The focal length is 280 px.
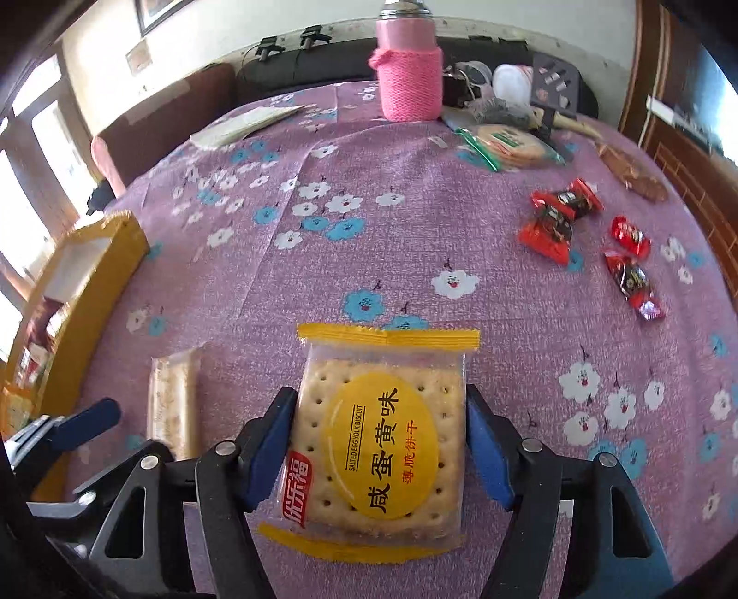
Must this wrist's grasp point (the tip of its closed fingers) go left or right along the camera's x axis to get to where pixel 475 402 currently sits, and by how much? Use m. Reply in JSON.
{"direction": "right", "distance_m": 0.036}

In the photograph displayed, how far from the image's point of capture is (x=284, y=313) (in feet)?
0.549

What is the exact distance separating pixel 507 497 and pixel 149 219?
0.423 metres

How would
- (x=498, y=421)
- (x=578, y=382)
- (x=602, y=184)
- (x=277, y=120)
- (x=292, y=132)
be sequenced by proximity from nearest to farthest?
(x=498, y=421) < (x=578, y=382) < (x=602, y=184) < (x=292, y=132) < (x=277, y=120)

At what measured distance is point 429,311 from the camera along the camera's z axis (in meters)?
0.160

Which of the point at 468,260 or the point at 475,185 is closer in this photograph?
the point at 468,260

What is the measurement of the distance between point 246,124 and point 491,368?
0.546 metres

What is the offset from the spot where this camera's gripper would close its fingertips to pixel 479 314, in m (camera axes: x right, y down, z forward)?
(0.058, -0.038, 0.027)

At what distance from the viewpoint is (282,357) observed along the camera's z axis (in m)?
0.152

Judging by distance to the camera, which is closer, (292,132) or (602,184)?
(602,184)

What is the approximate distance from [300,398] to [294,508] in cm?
4.4

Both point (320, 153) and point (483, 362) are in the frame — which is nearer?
point (483, 362)

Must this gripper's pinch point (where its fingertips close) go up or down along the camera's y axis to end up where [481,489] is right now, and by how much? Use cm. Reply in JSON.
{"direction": "down", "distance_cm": 4.3}

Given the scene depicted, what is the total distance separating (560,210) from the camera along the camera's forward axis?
180 mm

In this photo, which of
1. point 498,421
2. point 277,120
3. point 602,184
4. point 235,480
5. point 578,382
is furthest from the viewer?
point 277,120

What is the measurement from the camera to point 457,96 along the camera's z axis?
30.2 centimetres

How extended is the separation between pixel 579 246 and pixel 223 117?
2.363 feet

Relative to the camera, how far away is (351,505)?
8.2 centimetres

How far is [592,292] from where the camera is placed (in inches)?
6.07

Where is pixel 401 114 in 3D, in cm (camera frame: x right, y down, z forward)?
(3.0, -24.8, 28.1)

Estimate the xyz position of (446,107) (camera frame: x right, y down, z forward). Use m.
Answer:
(0.098, -0.297, 0.312)

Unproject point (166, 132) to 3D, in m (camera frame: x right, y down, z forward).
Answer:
(-1.031, -0.907, 0.874)

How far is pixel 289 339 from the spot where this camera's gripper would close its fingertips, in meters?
0.063

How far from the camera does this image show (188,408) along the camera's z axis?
0.130 meters

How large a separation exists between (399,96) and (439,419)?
0.339m

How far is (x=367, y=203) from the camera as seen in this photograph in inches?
8.40

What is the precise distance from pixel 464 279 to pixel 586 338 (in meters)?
0.088
